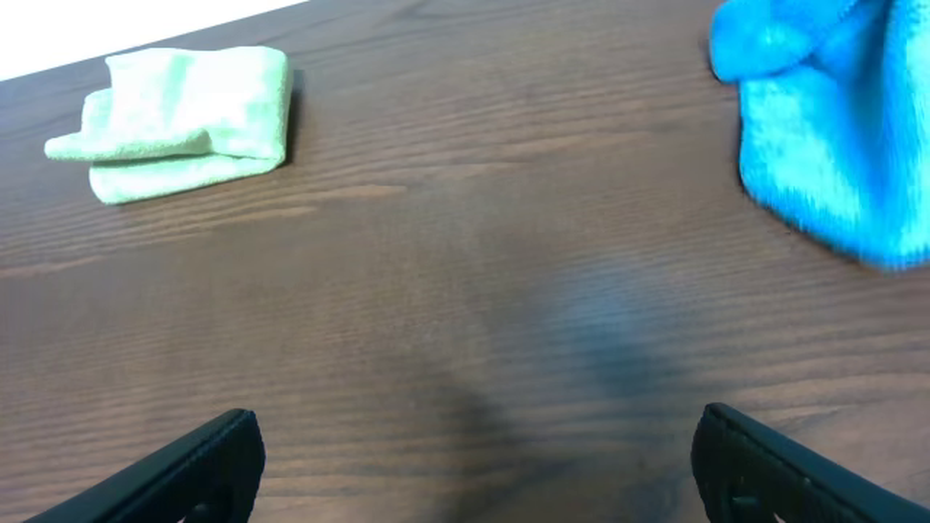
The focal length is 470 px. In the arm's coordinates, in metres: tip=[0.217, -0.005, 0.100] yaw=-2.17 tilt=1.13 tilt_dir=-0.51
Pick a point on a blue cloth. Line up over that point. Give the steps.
Blue cloth: at (824, 58)
Spot straight below the gripper: below the image
Error right in the image ≈ 0.194 m
Error up in the image ≈ 0.225 m
Image right, in the arm's axes = (cos(yaw), sin(yaw)) = (cos(-2.17), sin(-2.17)) = (-0.564, -0.826)
Image up, in the arm's axes = (-sin(yaw), cos(yaw)) = (0.826, -0.564)
Move = error right × image right + error up × image up = 0.194 × (-0.564, -0.826) + 0.225 × (0.826, -0.564) = (0.076, -0.287) m
Goal = tip + move = (0.217, -0.005) + (0.076, -0.287) = (0.293, -0.292) m
Length of the move = √(0.076² + (-0.287)²) = 0.297 m
Already lined up (within 0.02 m)? 0.297 ≥ 0.02, so no
